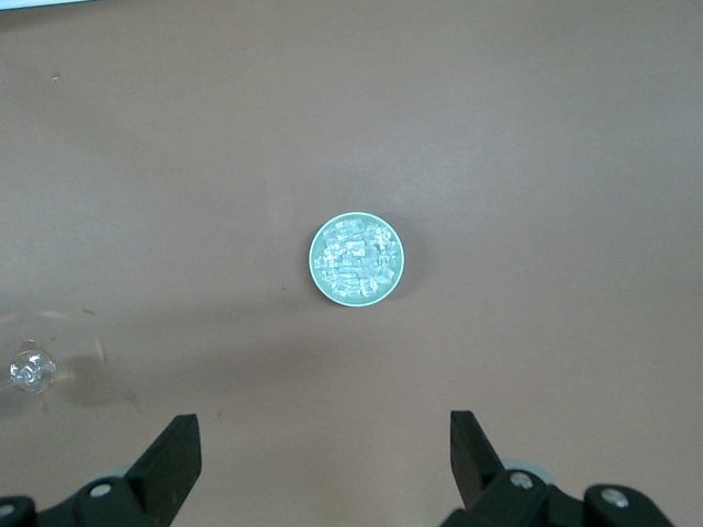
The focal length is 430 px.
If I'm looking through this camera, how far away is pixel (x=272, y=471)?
~68.4 cm.
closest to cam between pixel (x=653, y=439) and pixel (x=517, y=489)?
Pixel (x=517, y=489).
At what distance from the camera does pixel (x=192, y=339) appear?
~66.3 cm.
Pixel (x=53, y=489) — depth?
~68.5 cm.
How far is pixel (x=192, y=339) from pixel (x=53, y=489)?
~34.3 cm.
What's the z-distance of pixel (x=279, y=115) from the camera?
~63.1 cm.
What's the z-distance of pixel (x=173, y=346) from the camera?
~66.4 cm.
